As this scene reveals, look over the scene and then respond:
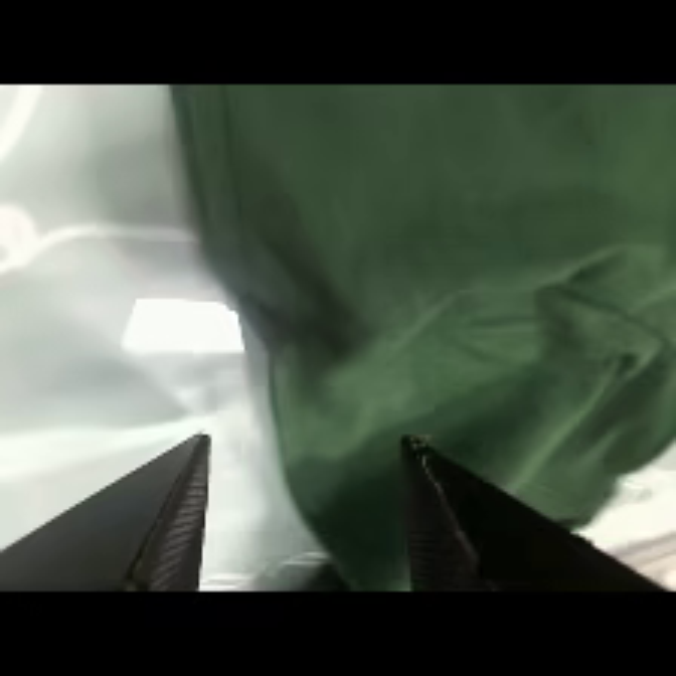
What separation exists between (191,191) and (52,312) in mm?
37

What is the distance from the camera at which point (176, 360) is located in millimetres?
170

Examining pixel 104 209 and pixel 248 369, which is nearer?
pixel 104 209

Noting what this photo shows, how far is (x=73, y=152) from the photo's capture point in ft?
0.421

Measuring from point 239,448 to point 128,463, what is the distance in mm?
32

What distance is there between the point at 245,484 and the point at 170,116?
4.46 inches

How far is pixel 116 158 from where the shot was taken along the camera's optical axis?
133 mm

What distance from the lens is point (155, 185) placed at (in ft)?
0.461

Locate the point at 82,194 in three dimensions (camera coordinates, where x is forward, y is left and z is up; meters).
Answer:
(0.134, 0.043, 0.029)

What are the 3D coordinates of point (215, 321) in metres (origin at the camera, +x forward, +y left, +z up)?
(0.169, 0.023, 0.007)

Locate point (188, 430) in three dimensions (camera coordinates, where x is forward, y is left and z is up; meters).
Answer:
(0.185, 0.032, -0.021)

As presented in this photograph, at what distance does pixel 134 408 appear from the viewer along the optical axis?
0.563 ft

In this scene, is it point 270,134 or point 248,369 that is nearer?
point 270,134

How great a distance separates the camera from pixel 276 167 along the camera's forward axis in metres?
0.152

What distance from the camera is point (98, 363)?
158 millimetres

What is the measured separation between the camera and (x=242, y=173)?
14.9 cm

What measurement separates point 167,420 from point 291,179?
67mm

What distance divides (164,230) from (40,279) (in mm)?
26

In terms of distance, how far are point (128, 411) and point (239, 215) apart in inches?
2.13

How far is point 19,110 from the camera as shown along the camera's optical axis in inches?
4.71
